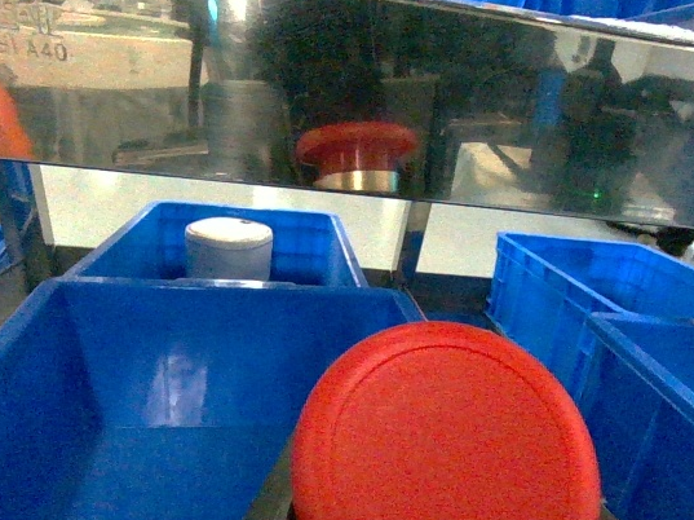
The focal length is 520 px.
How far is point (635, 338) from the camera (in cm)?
59.6
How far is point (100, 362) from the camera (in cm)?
53.1
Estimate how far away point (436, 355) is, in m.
0.07
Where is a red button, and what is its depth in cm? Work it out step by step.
Position in the image: (446, 461)
Endpoints: (291, 461), (596, 461)
Span in pixels = 596 - 291 = 305 px
True span ≈ 3.8 cm
Distance from the camera = focal length * true span / span in pixels = 520 * 3.8 / 305 = 6.5 cm
